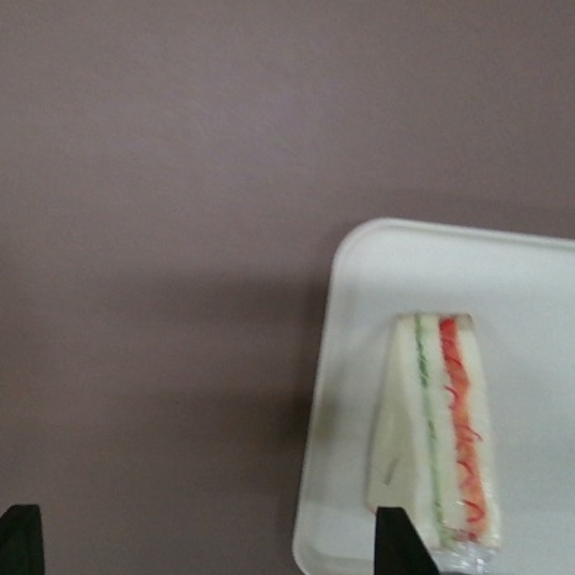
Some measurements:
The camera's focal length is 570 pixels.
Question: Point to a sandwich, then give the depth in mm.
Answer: 442,435, 327 mm

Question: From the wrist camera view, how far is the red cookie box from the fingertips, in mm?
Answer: can't see any red cookie box

